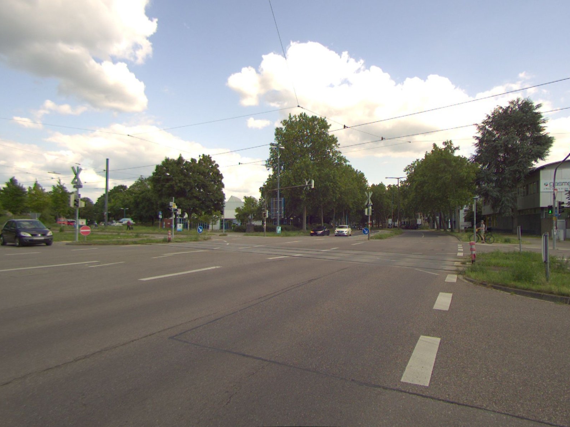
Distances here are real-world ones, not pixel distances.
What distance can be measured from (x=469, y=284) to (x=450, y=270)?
2.29 meters

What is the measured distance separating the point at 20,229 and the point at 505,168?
5050 centimetres

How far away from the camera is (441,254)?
15.2m

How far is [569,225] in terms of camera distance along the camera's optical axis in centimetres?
3915

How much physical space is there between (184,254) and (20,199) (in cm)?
4972

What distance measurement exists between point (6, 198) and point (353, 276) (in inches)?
2271

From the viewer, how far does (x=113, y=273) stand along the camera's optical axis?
9.32m

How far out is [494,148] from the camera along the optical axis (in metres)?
47.2

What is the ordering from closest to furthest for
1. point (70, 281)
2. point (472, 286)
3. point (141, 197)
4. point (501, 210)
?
point (472, 286), point (70, 281), point (501, 210), point (141, 197)

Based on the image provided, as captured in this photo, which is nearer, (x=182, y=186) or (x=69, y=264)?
(x=69, y=264)

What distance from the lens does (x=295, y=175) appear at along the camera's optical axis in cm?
4959

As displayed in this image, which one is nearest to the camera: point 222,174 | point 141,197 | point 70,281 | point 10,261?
point 70,281

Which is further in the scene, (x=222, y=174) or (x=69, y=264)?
(x=222, y=174)

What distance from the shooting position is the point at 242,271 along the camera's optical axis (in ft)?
31.9

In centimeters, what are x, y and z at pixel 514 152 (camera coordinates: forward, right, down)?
(4538, 3060, -784)

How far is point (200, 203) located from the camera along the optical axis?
2306 inches

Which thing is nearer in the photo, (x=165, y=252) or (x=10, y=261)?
(x=10, y=261)

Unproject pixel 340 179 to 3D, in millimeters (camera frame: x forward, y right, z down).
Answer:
(55087, 8802, -5204)

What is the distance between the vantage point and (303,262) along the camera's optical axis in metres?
11.5

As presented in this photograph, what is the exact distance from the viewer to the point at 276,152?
4738 centimetres

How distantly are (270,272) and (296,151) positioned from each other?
44636 mm

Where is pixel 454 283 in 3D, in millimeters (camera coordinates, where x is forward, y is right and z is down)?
(7800, 3854, 1545)

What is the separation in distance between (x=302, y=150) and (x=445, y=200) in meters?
24.4
